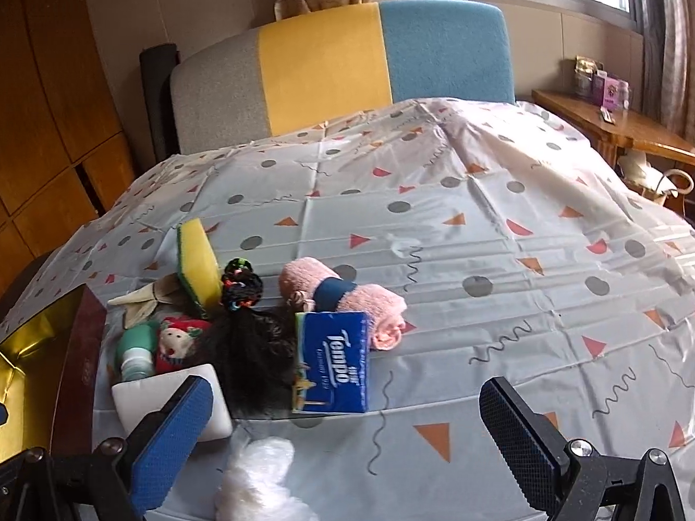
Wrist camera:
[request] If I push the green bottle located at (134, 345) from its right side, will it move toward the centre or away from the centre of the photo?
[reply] away from the centre
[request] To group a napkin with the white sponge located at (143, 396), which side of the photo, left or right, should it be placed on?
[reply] left
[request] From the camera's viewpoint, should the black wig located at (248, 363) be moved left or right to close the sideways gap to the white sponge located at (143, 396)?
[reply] left
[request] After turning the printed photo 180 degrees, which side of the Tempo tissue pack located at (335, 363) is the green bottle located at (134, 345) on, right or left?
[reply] right
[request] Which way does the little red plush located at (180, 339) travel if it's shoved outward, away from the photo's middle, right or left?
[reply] left
